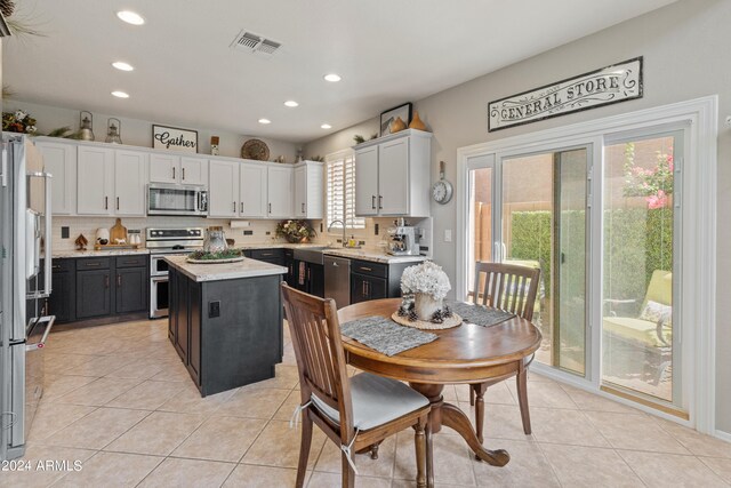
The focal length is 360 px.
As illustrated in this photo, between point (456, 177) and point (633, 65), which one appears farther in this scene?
point (456, 177)

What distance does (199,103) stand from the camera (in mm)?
4445

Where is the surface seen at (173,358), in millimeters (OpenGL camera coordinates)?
(-1856, -1102, -3492)

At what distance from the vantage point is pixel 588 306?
9.33 feet

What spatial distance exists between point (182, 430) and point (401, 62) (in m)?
3.34

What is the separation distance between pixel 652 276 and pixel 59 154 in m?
6.19

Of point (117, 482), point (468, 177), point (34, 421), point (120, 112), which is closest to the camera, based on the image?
point (117, 482)

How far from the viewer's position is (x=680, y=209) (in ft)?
7.80

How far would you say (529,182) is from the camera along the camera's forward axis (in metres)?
3.25

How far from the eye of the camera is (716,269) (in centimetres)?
220

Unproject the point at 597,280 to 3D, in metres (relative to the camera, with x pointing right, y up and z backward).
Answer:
(1.78, -0.28, -2.77)

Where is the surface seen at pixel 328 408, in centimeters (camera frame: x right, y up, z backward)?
(-16, -71, -157)

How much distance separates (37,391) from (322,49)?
3281 mm

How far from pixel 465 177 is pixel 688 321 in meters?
2.10

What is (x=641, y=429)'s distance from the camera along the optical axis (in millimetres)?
2299

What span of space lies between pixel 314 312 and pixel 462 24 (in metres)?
2.44

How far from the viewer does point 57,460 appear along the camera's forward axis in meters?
1.99

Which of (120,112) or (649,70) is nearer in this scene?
(649,70)

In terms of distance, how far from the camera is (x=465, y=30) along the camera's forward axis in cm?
273

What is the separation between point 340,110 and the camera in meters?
4.67

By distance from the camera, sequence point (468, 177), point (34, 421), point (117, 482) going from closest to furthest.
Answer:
point (117, 482) < point (34, 421) < point (468, 177)

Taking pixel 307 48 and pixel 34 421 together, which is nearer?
pixel 34 421

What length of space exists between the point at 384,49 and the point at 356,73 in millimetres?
550
